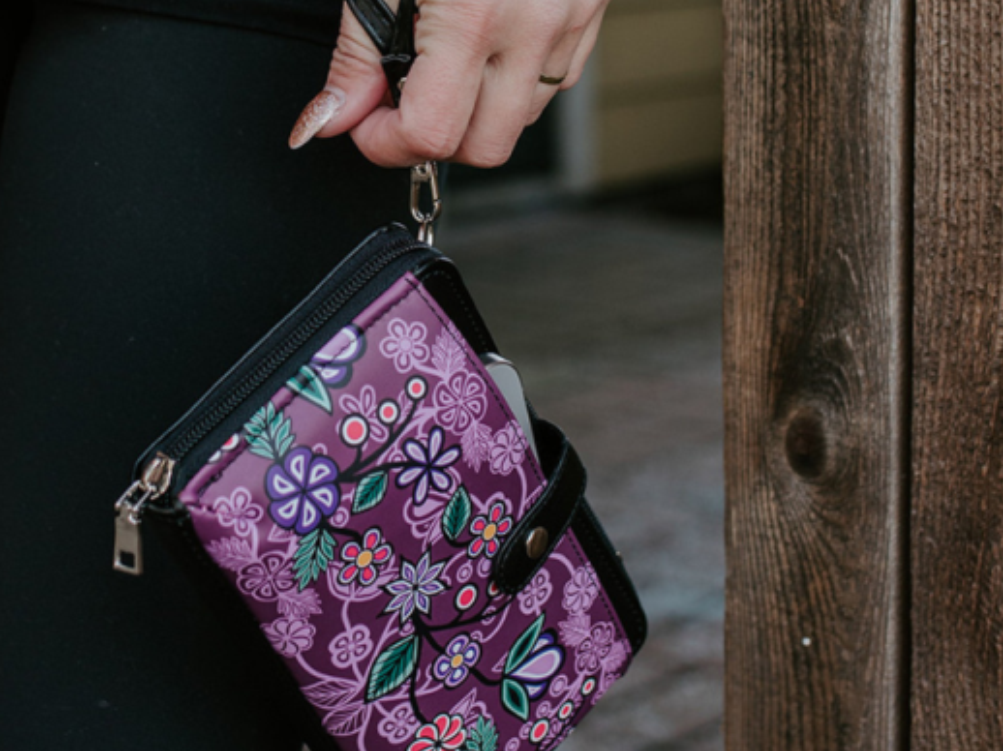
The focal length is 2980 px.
The depth of the zipper on wallet at (229, 403) is 775 millimetres.
Taking depth into account, the zipper on wallet at (229, 403) and the purple floral wallet at (399, 546) are 61 millimetres apart.
The distance from the camera to the purple floral wallet at (399, 546) comes out to 791 millimetres.
